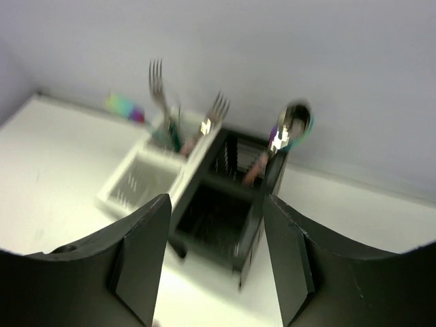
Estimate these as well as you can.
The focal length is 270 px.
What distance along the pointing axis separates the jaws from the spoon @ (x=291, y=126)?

179mm.

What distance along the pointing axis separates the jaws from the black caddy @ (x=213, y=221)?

131mm.

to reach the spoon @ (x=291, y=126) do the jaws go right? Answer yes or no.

Yes.

